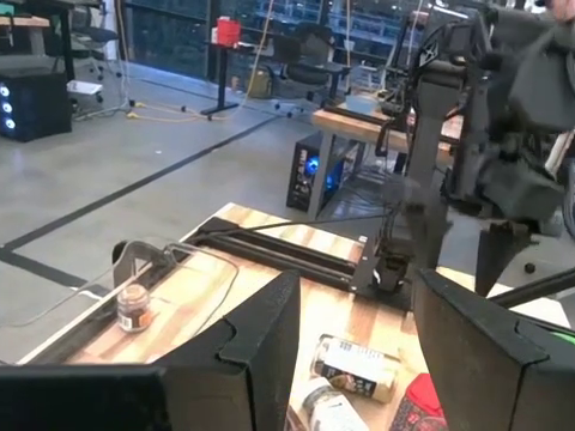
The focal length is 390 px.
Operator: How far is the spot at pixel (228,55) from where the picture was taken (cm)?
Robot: Approx. 461.0 centimeters.
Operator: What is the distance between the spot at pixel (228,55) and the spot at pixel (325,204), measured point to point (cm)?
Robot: Approx. 276.7 centimeters.
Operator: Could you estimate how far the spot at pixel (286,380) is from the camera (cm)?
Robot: Approx. 8.5 centimeters.
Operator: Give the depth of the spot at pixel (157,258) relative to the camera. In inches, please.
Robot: Approx. 26.8 inches.
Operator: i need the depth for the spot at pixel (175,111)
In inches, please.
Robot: Approx. 185.9 inches.
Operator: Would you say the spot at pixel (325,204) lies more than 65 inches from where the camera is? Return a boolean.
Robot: True
